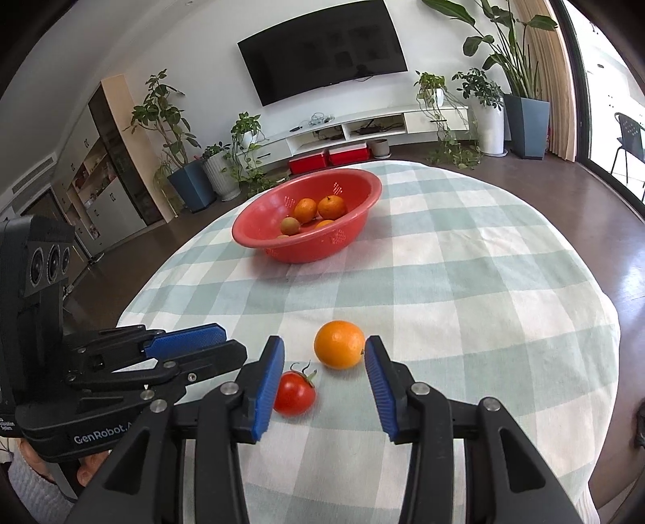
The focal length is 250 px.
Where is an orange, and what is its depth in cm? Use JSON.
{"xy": [339, 344], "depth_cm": 16.6}
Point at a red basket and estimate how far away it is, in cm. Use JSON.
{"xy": [256, 228], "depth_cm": 33.5}
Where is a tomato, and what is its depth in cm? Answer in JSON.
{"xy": [296, 391], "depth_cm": 15.2}
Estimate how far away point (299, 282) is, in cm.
26.7
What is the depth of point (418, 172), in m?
0.404
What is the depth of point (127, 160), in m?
2.128
